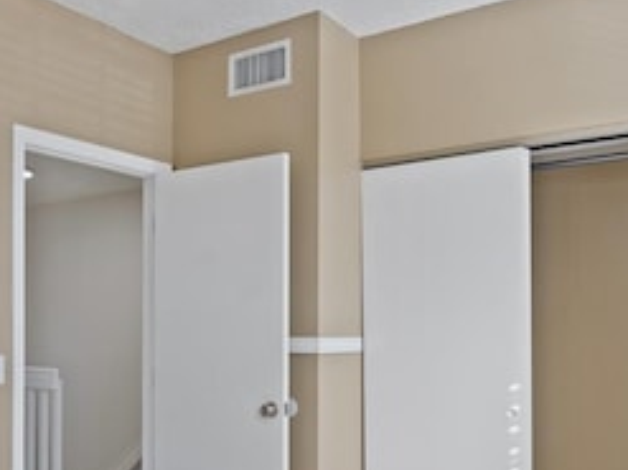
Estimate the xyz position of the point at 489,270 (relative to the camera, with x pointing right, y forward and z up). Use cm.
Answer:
(72, 320, -16)

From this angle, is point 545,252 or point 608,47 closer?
point 608,47

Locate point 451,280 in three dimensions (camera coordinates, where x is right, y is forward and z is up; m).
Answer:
(0.58, 3.28, -0.20)

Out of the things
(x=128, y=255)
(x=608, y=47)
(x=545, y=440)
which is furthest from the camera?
(x=128, y=255)

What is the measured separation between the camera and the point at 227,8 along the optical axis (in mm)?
3272

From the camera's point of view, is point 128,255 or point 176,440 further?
point 128,255

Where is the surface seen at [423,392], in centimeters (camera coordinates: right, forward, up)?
(47, 330, -69)

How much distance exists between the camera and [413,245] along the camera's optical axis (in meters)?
3.39

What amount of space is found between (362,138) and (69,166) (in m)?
1.48

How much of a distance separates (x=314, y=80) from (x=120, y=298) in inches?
74.9

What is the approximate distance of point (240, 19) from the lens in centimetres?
338

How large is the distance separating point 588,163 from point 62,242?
310 cm

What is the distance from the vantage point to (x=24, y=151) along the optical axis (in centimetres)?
296

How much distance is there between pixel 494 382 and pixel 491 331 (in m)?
0.21

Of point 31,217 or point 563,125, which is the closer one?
point 563,125

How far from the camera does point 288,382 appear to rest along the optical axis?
3.18 m

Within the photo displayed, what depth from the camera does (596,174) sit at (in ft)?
11.7

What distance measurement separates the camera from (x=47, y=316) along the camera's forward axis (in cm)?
480

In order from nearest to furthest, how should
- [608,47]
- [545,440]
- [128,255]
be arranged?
[608,47] < [545,440] < [128,255]

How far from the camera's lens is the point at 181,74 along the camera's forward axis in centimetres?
373

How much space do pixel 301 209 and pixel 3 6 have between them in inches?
54.8

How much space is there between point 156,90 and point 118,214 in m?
1.14

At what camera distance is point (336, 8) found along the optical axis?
10.9 ft
